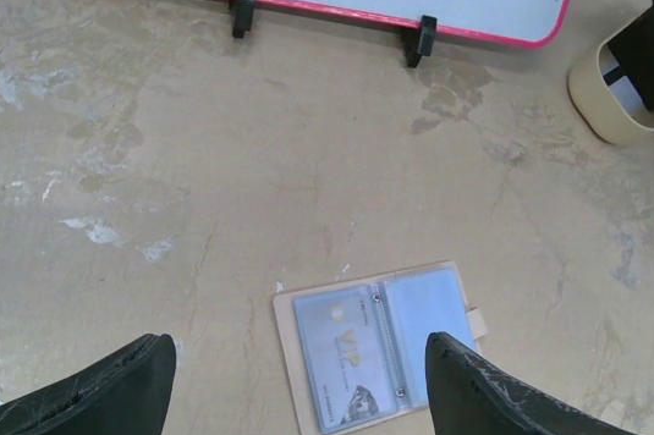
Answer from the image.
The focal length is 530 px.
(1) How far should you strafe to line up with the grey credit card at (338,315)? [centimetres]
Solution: 1.7 centimetres to the right
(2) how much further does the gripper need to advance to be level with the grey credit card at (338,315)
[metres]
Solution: Around 0.145 metres
